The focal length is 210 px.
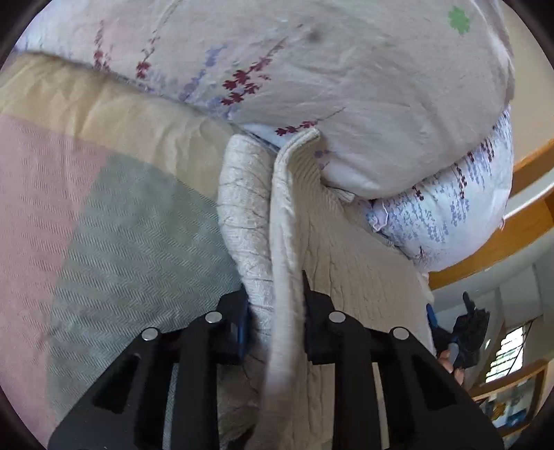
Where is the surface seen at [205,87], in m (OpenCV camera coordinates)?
(-0.043, -0.085, 0.104)

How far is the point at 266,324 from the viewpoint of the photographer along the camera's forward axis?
86 millimetres

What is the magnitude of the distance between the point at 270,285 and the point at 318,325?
2.9 cm

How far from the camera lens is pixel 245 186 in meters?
0.12

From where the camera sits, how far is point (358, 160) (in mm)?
164

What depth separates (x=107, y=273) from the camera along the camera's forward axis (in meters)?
0.07

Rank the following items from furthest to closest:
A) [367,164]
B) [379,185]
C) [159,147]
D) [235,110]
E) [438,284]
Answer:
[438,284], [379,185], [367,164], [235,110], [159,147]

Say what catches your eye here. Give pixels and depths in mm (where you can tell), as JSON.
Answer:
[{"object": "bedcover", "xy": [104, 224], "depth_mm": 71}, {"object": "wooden ledge", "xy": [519, 242]}, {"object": "sweater", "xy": [349, 263]}]

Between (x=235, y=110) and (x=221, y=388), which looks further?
(x=235, y=110)

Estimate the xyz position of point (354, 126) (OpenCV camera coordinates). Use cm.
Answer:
(5.5, -7.1, 13.0)

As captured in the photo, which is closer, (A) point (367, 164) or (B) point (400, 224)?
(A) point (367, 164)

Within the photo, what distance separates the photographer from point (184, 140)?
11.6cm

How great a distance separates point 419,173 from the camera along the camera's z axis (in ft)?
0.61

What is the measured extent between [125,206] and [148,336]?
0.06 metres

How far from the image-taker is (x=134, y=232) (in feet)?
0.27

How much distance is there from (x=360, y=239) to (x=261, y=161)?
0.511 feet

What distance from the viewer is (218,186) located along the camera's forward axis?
0.13 metres

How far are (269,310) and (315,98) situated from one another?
120mm
